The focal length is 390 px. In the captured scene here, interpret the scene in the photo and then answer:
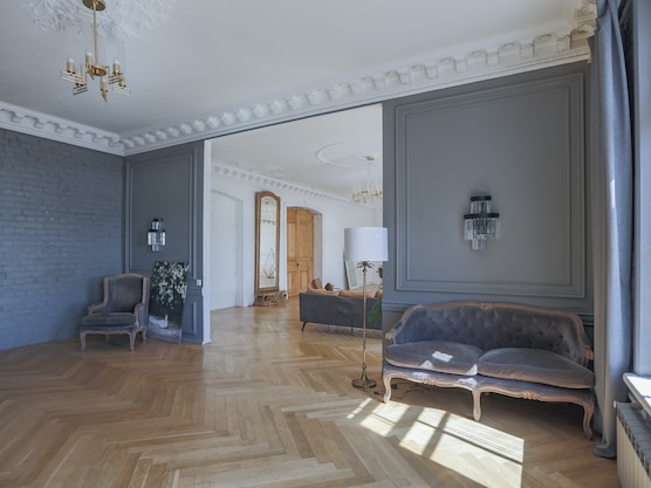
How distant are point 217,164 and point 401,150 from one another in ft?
15.6

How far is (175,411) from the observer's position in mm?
3167

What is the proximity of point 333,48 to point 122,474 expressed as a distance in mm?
3559

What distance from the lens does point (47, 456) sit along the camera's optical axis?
249 cm

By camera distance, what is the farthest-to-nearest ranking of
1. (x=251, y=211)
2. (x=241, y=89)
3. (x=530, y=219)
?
(x=251, y=211)
(x=241, y=89)
(x=530, y=219)

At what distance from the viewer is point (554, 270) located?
10.9 ft

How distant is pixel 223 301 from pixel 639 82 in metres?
7.72

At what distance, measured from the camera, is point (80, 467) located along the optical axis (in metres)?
2.37

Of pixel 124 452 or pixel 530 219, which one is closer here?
pixel 124 452

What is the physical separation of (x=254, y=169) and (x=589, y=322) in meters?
6.56

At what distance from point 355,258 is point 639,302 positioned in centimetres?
202

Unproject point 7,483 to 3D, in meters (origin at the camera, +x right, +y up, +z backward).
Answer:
(-1.76, -1.33, -2.20)

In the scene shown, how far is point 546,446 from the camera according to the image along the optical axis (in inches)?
101

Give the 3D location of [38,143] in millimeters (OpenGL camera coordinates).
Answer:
(-3898, 1365, -5372)

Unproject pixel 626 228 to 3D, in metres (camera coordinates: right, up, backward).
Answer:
(1.78, 0.09, -2.32)

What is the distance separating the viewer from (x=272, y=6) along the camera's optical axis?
9.60ft

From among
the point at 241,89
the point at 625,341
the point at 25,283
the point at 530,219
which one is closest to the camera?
the point at 625,341

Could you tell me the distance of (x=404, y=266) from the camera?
12.8 ft

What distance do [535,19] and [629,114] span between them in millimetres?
1268

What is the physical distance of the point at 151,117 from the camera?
5280 millimetres

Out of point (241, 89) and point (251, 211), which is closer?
point (241, 89)

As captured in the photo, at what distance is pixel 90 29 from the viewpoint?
126 inches

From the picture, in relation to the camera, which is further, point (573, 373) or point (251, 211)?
point (251, 211)
